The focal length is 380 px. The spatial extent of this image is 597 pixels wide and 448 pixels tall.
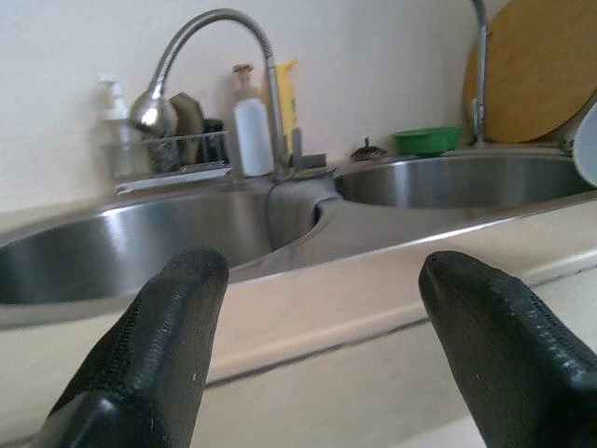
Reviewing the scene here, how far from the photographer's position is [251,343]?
176 mm

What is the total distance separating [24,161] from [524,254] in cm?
71.0

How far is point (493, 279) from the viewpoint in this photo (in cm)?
7.8

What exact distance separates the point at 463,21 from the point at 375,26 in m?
0.218

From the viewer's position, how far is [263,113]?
2.176ft

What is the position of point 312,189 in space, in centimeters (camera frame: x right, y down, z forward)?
(1.5, -4.6, 52.9)

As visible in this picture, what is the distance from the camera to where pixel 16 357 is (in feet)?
0.638

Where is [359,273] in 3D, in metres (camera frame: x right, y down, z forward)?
(0.036, 0.031, 0.235)

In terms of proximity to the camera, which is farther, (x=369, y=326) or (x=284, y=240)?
(x=284, y=240)

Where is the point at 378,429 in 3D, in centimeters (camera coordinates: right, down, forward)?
(4.2, 11.1, 20.4)

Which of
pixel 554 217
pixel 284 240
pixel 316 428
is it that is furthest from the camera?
pixel 284 240

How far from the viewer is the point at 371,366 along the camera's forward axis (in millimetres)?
190

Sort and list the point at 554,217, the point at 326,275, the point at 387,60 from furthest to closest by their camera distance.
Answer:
1. the point at 387,60
2. the point at 554,217
3. the point at 326,275

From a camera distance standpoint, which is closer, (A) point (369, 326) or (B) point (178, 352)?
(B) point (178, 352)

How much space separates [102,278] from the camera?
0.541 meters

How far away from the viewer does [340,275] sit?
0.235 meters

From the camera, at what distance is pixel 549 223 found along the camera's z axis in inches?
11.00

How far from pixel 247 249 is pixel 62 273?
26.0 cm

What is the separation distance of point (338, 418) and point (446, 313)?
0.130 metres

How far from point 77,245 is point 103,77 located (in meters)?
0.259

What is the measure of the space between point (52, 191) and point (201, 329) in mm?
688

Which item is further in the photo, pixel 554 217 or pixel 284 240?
pixel 284 240

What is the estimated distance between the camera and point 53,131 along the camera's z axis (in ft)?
2.032
